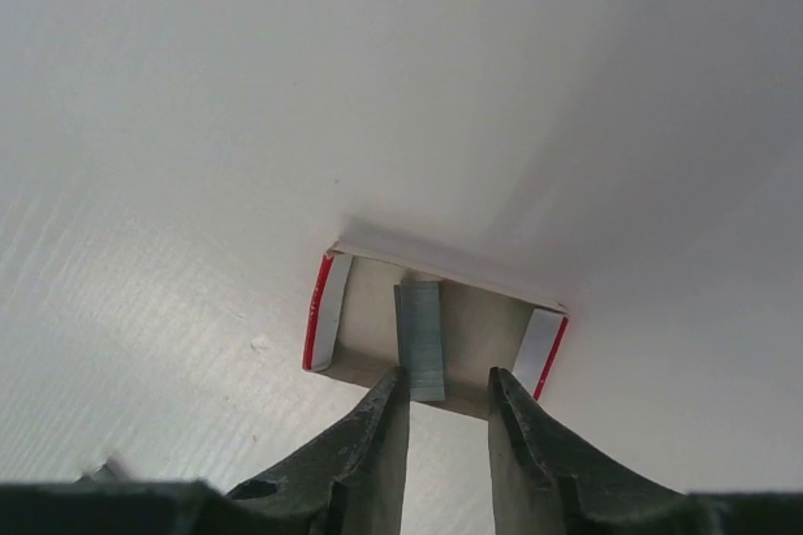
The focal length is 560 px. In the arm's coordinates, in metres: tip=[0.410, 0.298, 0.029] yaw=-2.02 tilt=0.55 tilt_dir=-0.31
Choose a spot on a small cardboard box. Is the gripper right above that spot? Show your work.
Small cardboard box: at (504, 326)
Going straight down, the gripper lands at: (451, 354)
Error right in the picture ≈ 0.016 m
Error up in the picture ≈ 0.009 m
Picture right, in the arm's axes = (cos(yaw), sin(yaw)) = (cos(-2.02), sin(-2.02)) = (-0.434, -0.901)
Picture up, in the arm's axes = (-sin(yaw), cos(yaw)) = (0.901, -0.434)
Move = error right × picture right + error up × picture up = 0.016 × (-0.434, -0.901) + 0.009 × (0.901, -0.434) = (0.001, -0.018) m
New position = tip + move = (0.410, 0.298) + (0.001, -0.018) = (0.411, 0.280) m
Distance to move = √(0.001² + (-0.018)²) = 0.018 m
Lined up (within 0.02 m)? 0.018 < 0.02, so yes
